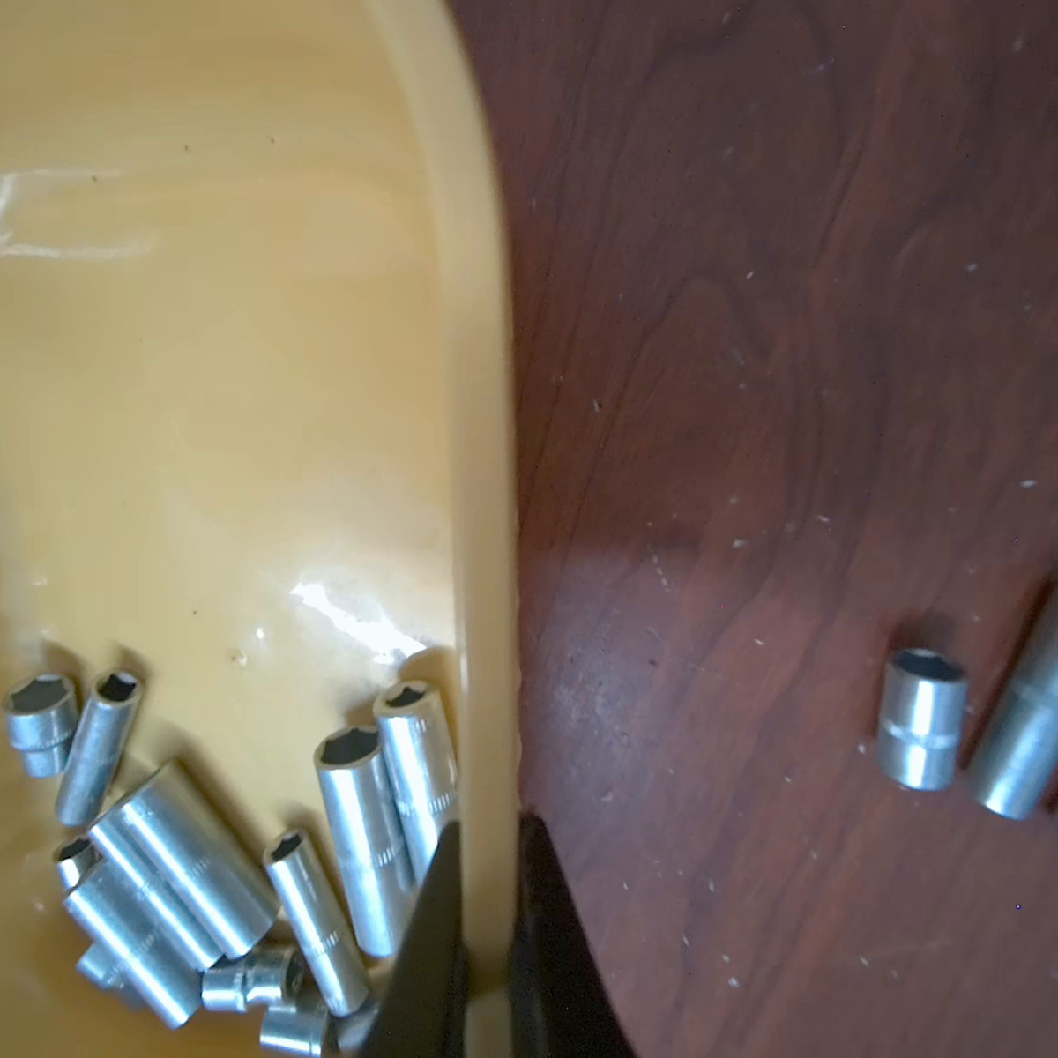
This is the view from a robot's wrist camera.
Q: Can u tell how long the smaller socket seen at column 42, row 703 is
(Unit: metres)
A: 0.028 metres
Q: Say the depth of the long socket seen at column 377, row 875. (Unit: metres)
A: 0.146 metres
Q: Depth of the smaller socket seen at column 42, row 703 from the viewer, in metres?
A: 0.169 metres
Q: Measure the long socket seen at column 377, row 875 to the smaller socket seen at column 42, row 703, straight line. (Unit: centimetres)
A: 10.8 centimetres
